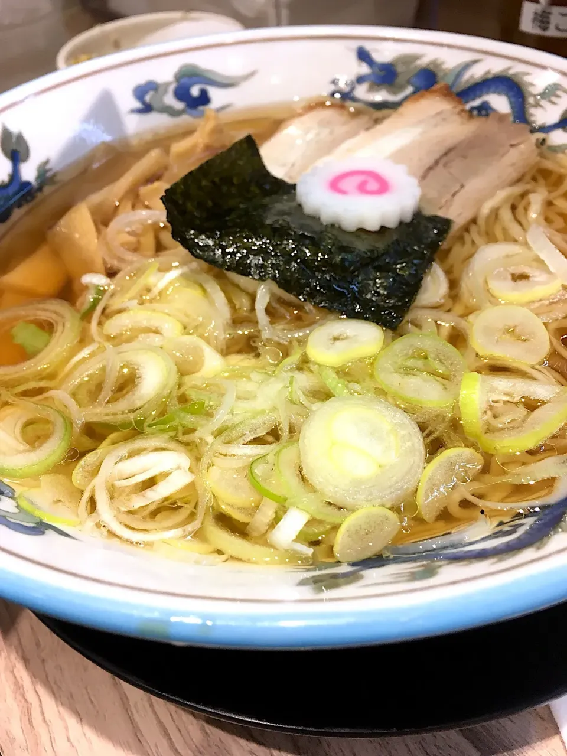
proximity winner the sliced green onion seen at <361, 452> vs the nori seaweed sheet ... sliced green onion
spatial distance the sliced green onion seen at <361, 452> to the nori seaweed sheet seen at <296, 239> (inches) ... 2.9
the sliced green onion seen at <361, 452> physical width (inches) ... 1.1
